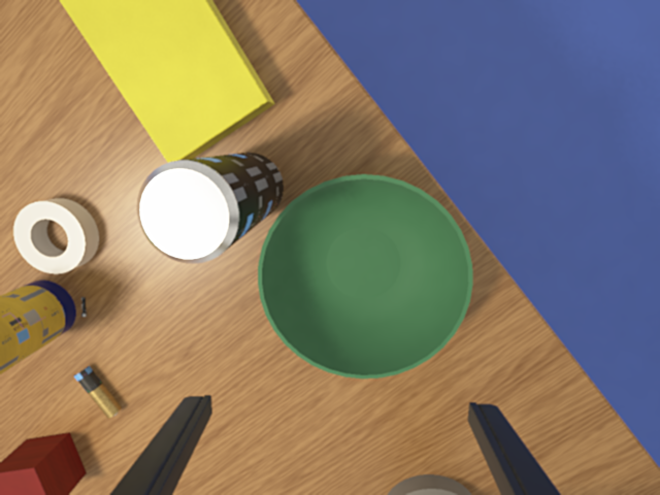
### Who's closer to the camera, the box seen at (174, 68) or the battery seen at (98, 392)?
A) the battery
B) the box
B)

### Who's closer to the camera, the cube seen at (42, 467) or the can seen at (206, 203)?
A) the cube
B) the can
B)

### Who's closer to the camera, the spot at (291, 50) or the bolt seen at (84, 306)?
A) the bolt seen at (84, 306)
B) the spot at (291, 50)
B)

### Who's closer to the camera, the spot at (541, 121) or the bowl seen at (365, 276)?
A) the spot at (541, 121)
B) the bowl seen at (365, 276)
B)

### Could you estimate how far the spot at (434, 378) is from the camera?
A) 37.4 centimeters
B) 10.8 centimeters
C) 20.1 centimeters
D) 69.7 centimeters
A)

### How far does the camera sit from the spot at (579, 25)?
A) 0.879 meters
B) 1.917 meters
A)

